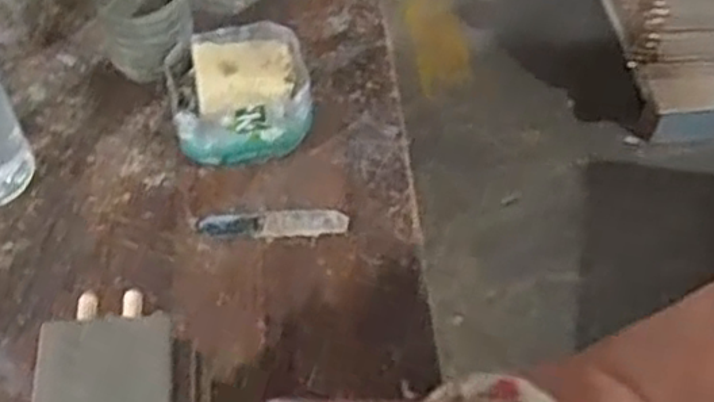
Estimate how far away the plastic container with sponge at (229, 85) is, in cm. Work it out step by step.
Edges: (166, 89), (312, 89)
True size across the view ≈ 10.7 cm
Apparent size = 312 - 166 = 146 px
Focal length ≈ 880 px
Depth = focal length · true size / apparent size = 880 · 10.7 / 146 = 64.5 cm
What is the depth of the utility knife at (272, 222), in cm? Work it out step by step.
Edges: (194, 228), (350, 221)
True size across the view ≈ 10.8 cm
Apparent size = √((350 - 194)² + (228 - 221)²) = 156 px
Depth = focal length · true size / apparent size = 880 · 10.8 / 156 = 60.9 cm
